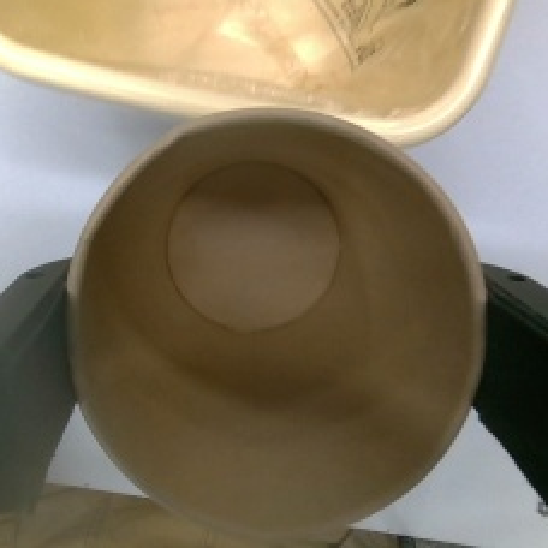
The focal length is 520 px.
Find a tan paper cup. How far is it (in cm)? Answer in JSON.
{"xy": [275, 280], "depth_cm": 16.4}
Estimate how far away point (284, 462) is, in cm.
9.7
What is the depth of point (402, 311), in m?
0.107
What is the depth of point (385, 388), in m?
0.102
